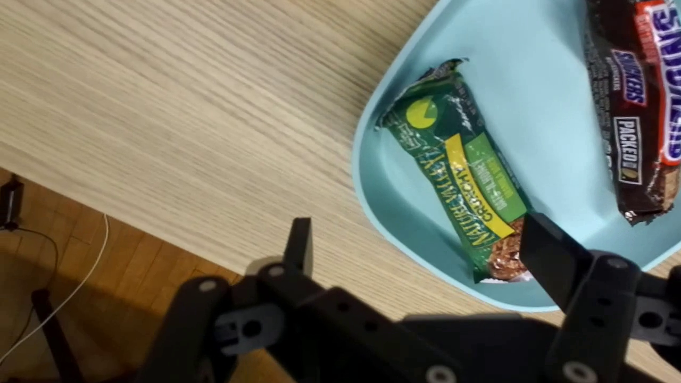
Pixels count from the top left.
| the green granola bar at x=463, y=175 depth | 0.209 metres |
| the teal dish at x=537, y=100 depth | 0.204 metres |
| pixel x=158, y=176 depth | 0.230 metres |
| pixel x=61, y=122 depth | 0.216 metres |
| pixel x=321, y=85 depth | 0.204 metres |
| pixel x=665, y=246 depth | 0.224 metres |
